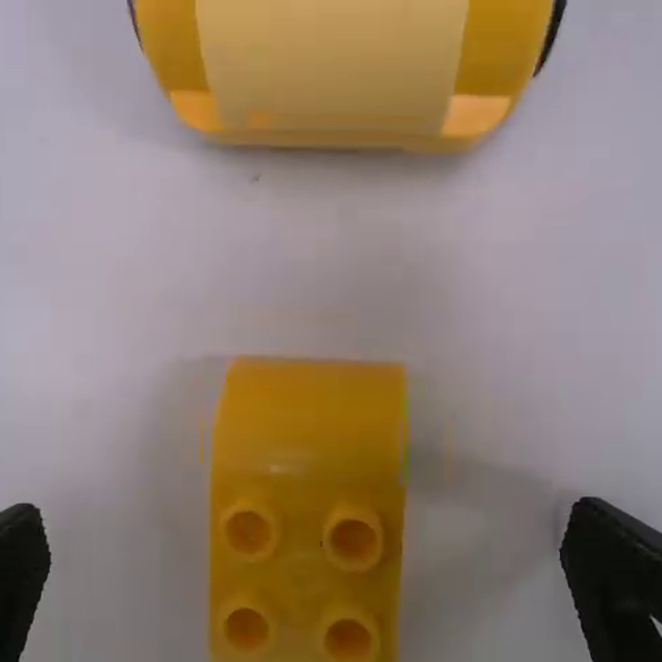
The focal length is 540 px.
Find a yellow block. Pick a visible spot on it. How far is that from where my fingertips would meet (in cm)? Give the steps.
Where the fingertips would meet: pixel (307, 531), depth ≈ 9.5 cm
Yellow block: pixel (309, 435), depth ≈ 8.4 cm
Ahead = object depth - fingertip depth = 8.4 - 9.5 = -1.1 cm
Right of the fingertips ≈ 0.0 cm
Down from the fingertips ≈ -1.9 cm
Distance = √(ahead² + right² + down²) = √((-1.1)² + 0.0² + (-1.9)²) = 2.2 cm
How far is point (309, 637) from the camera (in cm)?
8.3
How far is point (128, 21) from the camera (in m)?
0.102
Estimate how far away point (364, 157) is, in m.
0.099
